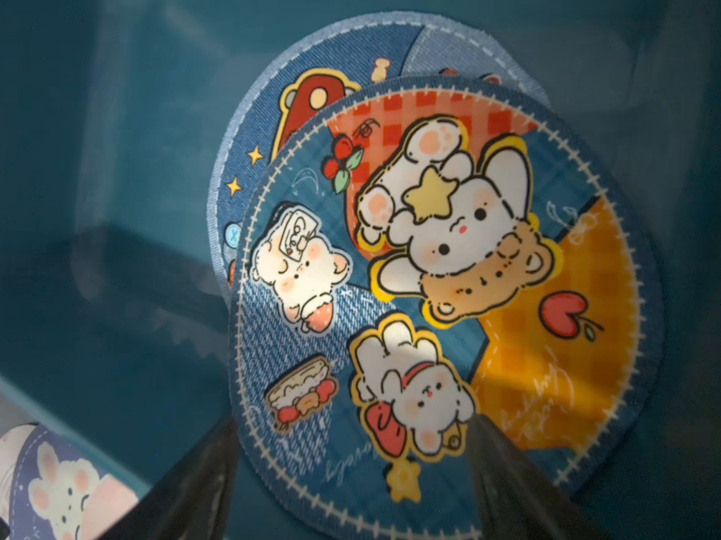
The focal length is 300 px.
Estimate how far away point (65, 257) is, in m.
0.212
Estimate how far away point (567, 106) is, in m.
0.118
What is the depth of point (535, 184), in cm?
11.9
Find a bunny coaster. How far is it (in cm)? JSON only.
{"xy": [446, 284], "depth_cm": 13.1}
